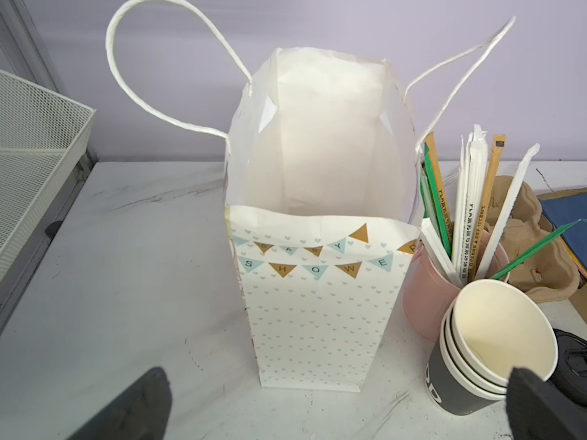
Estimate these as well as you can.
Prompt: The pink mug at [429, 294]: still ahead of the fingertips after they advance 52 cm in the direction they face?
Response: No.

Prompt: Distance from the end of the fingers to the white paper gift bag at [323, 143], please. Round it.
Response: The white paper gift bag at [323, 143] is 33 cm away.

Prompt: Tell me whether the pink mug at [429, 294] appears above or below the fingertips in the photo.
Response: The pink mug at [429, 294] appears above the fingertips in the photo.

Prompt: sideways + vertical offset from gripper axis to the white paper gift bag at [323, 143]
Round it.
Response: The alignment correction needed for the white paper gift bag at [323, 143] in the gripper's frame is 2 cm to the left and 4 cm down.

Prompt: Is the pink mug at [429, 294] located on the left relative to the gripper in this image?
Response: No.

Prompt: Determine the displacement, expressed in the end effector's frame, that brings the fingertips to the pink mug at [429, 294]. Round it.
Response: In the end effector's own frame, reaching the pink mug at [429, 294] takes a move of 10 cm to the right, 18 cm down and 23 cm forward.

